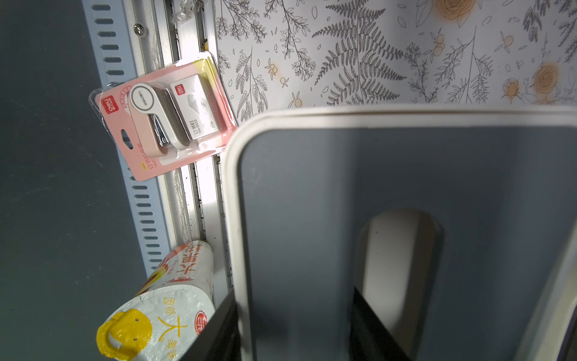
1. How much distance separates the camera from the spot at (130, 287)?
Around 285 mm
2. is the spot at (314, 187) closer than 50 mm to the camera
(Y/N)
N
3. Estimate depth: the spot at (76, 210).
Around 254 mm
4. Depth to the spot at (208, 18), please.
Around 207 mm
5. Using depth, how far is the spot at (208, 18) from the spot at (314, 187)?
Around 232 mm
6. In this photo, does the spot at (375, 38) lie less than 120 mm from the point the shot was taken from? (Y/N)
N
